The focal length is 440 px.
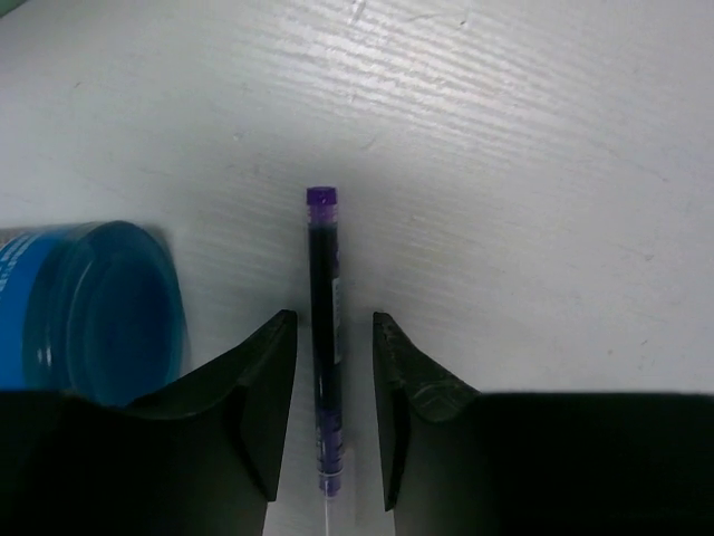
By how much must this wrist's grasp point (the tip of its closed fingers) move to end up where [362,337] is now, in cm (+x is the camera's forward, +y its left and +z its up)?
(0.2, -1.0, -0.6)

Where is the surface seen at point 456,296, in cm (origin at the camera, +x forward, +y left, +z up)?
(14.6, -3.6, -0.8)

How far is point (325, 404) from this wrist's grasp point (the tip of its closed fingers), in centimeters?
2.9

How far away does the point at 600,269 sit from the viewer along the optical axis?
142mm

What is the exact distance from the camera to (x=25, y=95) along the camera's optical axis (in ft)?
0.44

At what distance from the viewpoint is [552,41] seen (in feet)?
0.41

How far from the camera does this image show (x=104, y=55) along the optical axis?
0.425 feet

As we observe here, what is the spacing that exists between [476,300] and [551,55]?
7.7cm

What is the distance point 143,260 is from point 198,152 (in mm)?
38

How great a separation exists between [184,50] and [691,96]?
15.0 cm

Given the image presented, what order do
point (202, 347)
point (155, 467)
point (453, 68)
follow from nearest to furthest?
point (155, 467) → point (453, 68) → point (202, 347)

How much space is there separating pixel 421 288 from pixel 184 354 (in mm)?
86

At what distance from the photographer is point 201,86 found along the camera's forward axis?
0.13 meters

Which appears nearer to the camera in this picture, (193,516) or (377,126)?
(193,516)

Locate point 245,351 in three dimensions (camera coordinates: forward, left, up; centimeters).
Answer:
(11.0, 2.6, -2.0)

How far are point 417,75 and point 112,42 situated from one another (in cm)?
9.1

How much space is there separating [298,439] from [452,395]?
100 millimetres

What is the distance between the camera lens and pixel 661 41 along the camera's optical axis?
0.12 metres

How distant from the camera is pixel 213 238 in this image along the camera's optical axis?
0.471 ft

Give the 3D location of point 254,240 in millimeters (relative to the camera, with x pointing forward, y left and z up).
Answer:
(143, 31, 10)

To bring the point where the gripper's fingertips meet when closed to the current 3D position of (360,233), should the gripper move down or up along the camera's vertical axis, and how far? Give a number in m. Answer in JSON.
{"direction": "up", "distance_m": 0.029}

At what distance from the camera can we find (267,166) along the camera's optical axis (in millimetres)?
137

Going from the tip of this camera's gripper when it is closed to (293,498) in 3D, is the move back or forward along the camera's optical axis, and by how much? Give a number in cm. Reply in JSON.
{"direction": "forward", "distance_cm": 2.1}

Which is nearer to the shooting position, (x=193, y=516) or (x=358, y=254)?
(x=193, y=516)

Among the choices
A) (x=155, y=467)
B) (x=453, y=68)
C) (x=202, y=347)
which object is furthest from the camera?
(x=202, y=347)

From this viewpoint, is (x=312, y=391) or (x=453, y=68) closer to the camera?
(x=453, y=68)

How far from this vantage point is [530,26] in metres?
0.12
